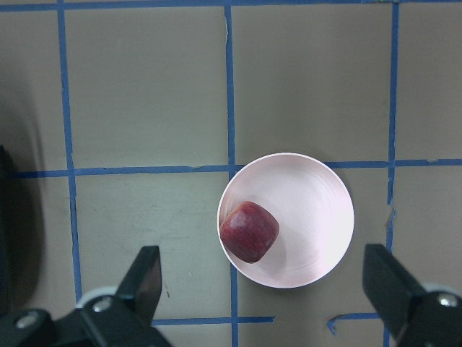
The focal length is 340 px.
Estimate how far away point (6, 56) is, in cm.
48.5
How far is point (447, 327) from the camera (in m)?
0.088
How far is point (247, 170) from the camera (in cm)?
48.1
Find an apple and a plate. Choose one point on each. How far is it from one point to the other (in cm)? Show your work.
Apple: at (249, 231), depth ≈ 43.3 cm
Plate: at (310, 210), depth ≈ 50.6 cm
Offset across the image ≈ 9.7 cm
Depth offset = 50.6 - 43.3 = 7.3 cm
Distance = √(offset across the image² + depth offset²) = √(9.7² + 7.3²) = 12.1 cm
